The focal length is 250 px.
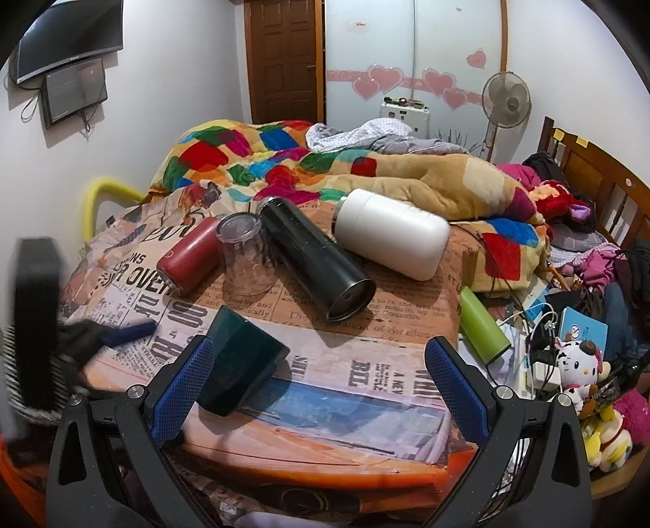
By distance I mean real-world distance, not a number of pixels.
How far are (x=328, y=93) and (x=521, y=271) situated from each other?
6.423ft

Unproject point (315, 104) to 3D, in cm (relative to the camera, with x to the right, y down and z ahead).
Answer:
(-2.2, -174.8, 226.2)

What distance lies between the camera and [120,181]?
1.095 m

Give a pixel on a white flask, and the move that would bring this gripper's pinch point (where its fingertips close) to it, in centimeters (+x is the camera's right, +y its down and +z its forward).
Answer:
[390, 239], offset (8.2, -7.0, 14.7)

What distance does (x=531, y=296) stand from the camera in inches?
20.05

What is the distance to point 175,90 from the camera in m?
1.322

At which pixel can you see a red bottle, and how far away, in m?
[190,260], 0.287 m

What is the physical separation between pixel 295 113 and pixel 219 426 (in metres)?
2.866

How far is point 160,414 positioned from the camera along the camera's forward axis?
0.062m

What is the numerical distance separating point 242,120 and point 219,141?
2.166 m

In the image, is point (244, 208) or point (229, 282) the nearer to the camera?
point (229, 282)

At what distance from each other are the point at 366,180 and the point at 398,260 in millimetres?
442

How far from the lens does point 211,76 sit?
1.671 meters

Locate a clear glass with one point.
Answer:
(245, 258)

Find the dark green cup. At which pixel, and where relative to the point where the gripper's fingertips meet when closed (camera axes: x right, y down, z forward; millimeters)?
(240, 360), offset (-62, 37, 55)

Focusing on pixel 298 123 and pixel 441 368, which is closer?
pixel 441 368

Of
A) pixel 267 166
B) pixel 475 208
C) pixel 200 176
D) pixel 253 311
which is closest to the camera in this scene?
pixel 253 311

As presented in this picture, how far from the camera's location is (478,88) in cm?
131.4

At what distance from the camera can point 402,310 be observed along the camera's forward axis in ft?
0.918

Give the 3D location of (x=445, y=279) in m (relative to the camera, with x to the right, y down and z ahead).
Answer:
(0.174, 0.014, 0.311)

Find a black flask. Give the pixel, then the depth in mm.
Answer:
(316,260), 260 mm

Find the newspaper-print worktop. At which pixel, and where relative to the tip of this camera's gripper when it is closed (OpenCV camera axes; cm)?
[365, 365], offset (4.7, 6.1, 10.8)

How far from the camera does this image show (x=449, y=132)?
1660 mm
